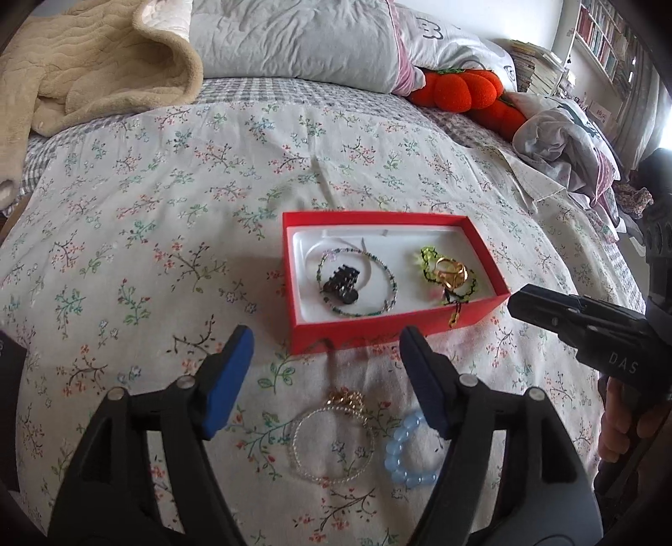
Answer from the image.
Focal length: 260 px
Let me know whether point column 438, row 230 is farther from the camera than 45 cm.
nope

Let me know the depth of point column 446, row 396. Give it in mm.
67

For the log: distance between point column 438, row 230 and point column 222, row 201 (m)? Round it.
0.23

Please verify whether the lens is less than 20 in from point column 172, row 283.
yep

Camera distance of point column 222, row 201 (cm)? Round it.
27

